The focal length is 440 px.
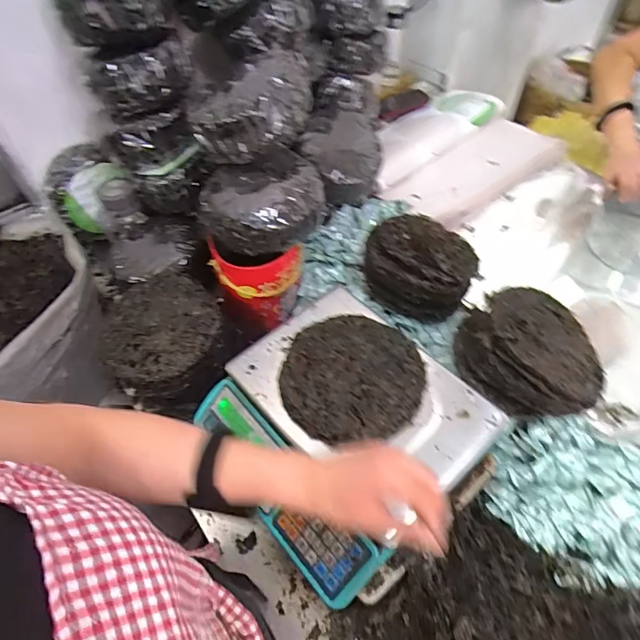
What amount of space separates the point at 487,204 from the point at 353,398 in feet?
2.314

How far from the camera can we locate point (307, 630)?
0.584 metres

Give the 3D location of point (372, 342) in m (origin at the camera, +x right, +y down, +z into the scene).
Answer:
(0.076, 0.033, 0.630)

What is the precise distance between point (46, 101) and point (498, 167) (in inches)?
39.68

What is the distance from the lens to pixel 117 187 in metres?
0.931

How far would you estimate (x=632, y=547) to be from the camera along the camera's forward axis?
607mm

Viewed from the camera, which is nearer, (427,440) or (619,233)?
(427,440)

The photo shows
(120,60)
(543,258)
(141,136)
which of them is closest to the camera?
(120,60)

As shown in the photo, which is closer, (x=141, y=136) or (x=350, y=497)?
(x=350, y=497)

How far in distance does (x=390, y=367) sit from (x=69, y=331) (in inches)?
21.73

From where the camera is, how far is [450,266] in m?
0.735

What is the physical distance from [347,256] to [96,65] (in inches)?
22.20

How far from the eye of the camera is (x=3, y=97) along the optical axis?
82.9cm

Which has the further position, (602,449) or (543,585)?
(602,449)

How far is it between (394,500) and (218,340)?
1.413 feet

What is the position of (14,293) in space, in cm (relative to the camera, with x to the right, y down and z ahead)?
(-55.8, -4.9, 79.2)

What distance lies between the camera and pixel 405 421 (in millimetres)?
565

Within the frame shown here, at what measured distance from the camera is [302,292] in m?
0.839

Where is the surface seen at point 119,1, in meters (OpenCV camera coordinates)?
(-0.321, -0.511, 0.695)

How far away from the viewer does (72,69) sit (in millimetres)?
780

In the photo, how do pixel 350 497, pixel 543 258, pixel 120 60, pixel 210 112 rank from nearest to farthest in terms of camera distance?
1. pixel 350 497
2. pixel 210 112
3. pixel 120 60
4. pixel 543 258

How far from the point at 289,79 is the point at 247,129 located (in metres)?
0.103

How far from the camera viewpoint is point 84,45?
0.744 metres
